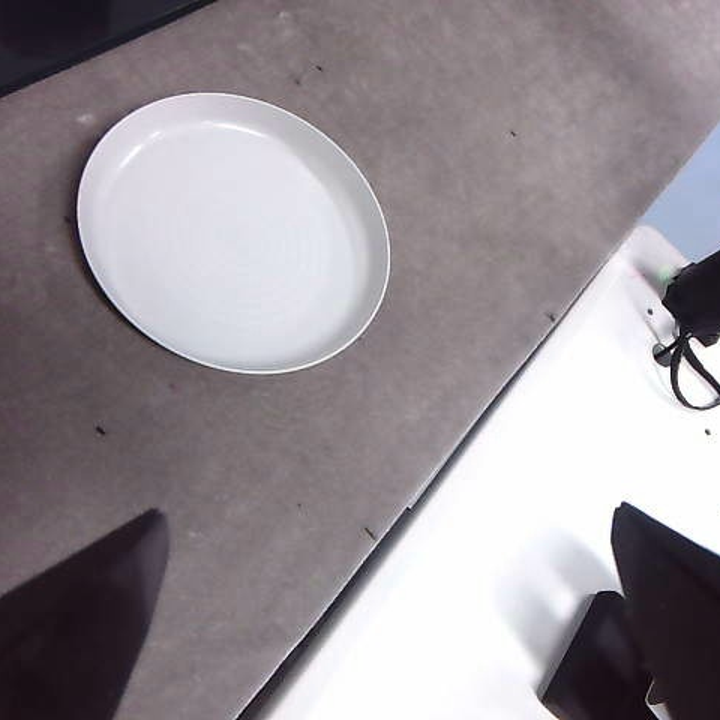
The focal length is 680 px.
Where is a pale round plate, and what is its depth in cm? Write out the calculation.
Location: (233, 228)
Edges: (88, 160), (378, 305)
Size in pixels = √((378 - 88)² + (305 - 160)²) = 324 px
Physical size ≈ 18.7 cm
Distance = focal length × physical size / size in pixels = 680 × 18.7 / 324 = 39.2 cm
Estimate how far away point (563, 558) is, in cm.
44.8
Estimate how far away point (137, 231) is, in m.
0.394
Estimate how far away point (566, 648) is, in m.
0.428
